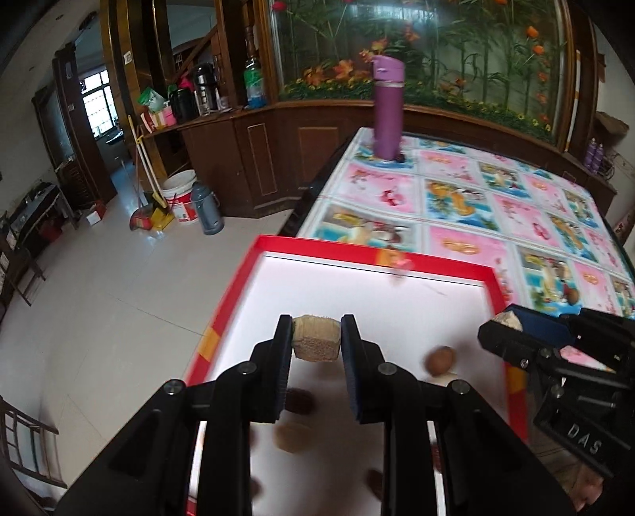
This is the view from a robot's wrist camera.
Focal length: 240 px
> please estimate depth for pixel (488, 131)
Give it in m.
About 0.902 metres.
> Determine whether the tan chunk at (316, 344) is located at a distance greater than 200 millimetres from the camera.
No.
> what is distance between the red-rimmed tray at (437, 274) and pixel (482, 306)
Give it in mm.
About 63 millimetres.
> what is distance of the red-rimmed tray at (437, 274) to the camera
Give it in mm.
About 231 millimetres.
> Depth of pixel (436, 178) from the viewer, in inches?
About 15.8 inches.
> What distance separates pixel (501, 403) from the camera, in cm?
About 13.5 centimetres.
